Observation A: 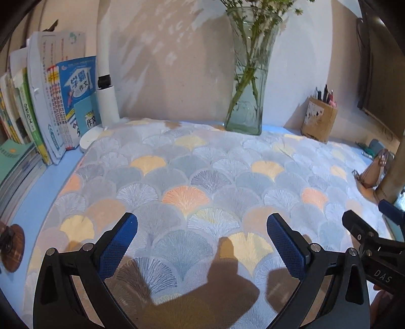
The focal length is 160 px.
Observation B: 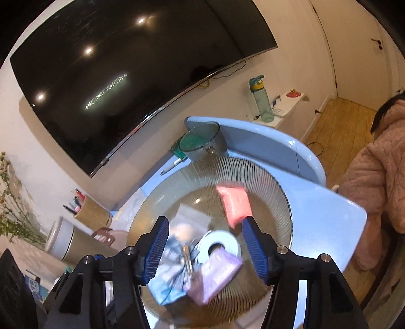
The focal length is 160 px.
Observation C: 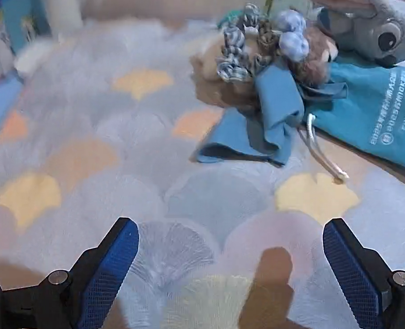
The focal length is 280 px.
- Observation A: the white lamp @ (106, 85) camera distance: 264 mm
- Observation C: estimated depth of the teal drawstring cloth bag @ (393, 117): 162 mm
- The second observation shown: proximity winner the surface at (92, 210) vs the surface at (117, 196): the surface at (92, 210)
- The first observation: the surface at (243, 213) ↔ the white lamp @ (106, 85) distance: 361 mm
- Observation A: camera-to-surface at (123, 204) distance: 165 mm
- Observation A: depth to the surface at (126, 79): 312 mm
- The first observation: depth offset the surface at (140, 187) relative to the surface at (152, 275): 82 mm
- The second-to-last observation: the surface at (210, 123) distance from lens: 394 mm
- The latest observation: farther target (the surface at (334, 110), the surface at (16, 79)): the surface at (16, 79)
